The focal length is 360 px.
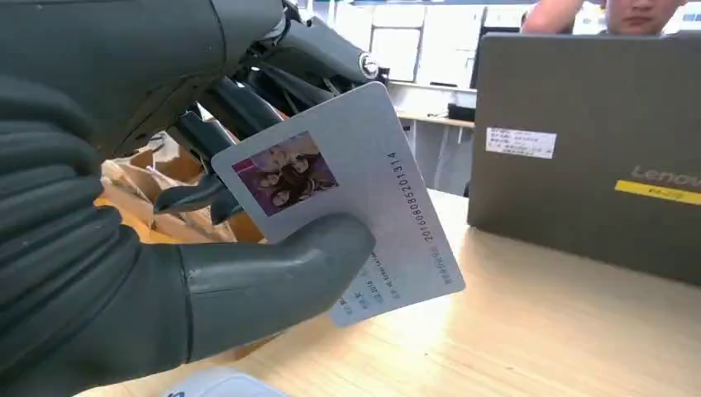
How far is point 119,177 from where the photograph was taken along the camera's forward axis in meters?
0.245

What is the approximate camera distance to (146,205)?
24.6 cm

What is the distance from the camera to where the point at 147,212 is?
0.248m
